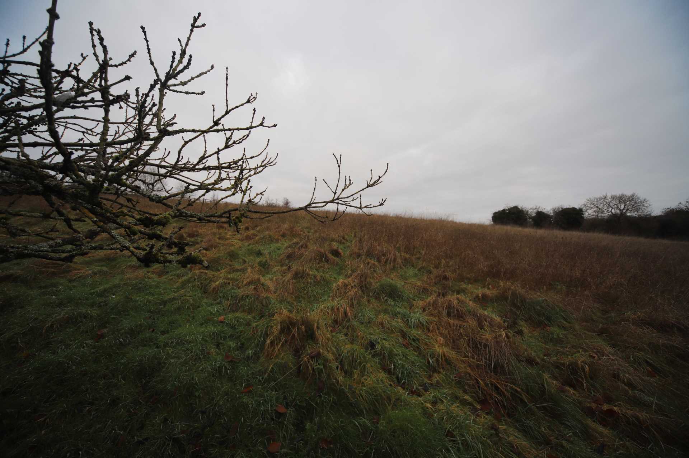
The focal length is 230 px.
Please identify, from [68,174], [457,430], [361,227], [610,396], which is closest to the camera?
[68,174]

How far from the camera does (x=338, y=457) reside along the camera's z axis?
180cm

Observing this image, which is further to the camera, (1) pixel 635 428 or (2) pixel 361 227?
(2) pixel 361 227

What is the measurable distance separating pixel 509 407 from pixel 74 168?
385cm

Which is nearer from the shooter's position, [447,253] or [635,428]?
[635,428]

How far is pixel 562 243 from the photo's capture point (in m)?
8.71

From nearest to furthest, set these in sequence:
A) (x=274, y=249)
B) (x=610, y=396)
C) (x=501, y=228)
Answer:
1. (x=610, y=396)
2. (x=274, y=249)
3. (x=501, y=228)

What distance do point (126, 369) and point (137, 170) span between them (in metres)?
2.13

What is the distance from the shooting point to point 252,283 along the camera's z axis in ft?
13.5

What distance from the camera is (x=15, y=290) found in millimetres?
3406

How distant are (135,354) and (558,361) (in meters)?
4.95

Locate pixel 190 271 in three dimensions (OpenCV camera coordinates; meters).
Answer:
(-2.89, 0.81, 4.27)

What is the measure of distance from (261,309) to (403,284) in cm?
266

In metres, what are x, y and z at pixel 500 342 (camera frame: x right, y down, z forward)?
(1.95, 1.43, 2.84)

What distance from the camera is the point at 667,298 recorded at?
4.41m

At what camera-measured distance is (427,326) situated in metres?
3.36

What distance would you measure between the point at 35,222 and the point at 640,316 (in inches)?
576

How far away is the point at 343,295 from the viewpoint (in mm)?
3914

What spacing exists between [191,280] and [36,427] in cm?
242

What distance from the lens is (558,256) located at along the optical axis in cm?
660

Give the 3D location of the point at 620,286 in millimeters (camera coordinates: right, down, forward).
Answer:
(5873, 1226, 4832)

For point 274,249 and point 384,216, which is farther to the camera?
point 384,216

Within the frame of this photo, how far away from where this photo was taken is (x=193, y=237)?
20.6 feet
